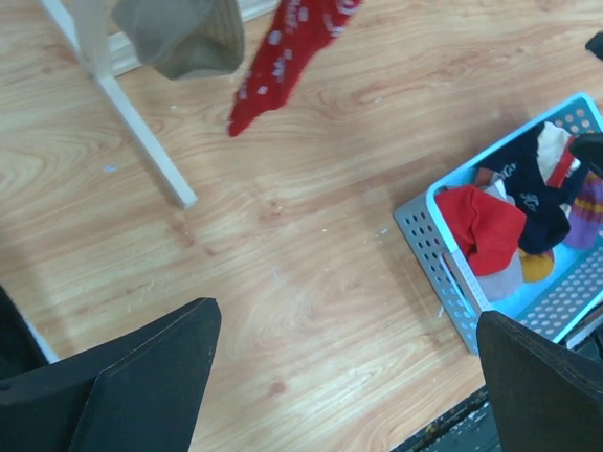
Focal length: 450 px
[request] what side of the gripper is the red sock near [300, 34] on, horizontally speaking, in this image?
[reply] left
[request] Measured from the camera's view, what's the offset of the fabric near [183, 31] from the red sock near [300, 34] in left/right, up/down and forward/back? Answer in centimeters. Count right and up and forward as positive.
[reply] [-8.2, +3.5, +6.6]
